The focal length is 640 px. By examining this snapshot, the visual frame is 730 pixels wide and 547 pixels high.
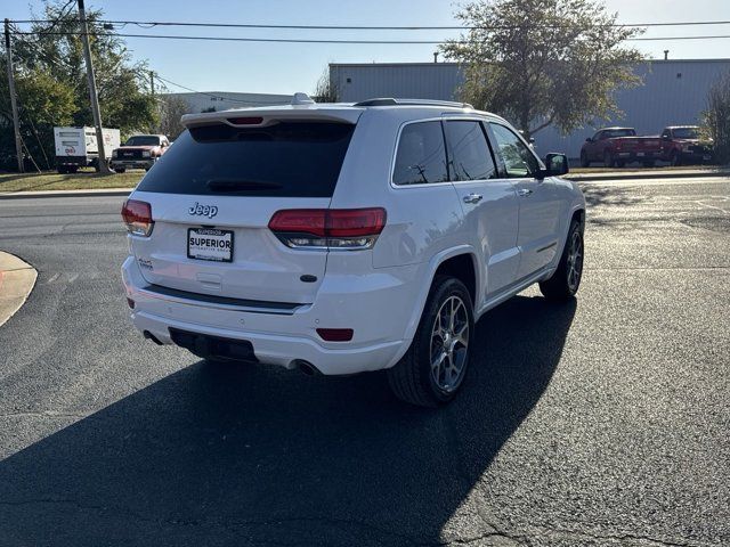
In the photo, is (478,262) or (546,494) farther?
(478,262)

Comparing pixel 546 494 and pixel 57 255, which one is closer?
pixel 546 494

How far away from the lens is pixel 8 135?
34531 millimetres

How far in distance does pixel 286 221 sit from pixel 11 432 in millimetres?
2175

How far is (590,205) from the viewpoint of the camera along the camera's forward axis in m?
15.1

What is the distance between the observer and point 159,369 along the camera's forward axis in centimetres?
490

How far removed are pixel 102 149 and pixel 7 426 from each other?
2536cm

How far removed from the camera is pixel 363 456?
140 inches

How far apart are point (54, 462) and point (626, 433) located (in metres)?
3.23

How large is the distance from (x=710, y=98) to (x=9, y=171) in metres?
34.3

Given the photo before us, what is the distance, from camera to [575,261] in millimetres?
6691

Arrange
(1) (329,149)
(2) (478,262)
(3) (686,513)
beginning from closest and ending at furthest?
(3) (686,513), (1) (329,149), (2) (478,262)

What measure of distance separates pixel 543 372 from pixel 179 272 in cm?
266

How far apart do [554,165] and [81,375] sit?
432cm

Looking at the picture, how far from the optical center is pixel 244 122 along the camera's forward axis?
12.6ft

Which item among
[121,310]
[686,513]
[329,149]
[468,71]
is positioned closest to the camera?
[686,513]

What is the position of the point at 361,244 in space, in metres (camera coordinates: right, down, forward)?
(-0.02, -0.15, 3.38)

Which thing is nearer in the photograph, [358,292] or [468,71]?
[358,292]

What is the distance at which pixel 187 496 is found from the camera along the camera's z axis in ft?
10.5

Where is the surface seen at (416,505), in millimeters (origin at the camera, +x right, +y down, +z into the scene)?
(249, 1112, 3090)

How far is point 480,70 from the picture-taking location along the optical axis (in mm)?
25016

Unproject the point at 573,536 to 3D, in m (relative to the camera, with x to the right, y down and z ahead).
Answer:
(0.92, 1.16, 2.84)

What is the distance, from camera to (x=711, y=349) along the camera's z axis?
510cm
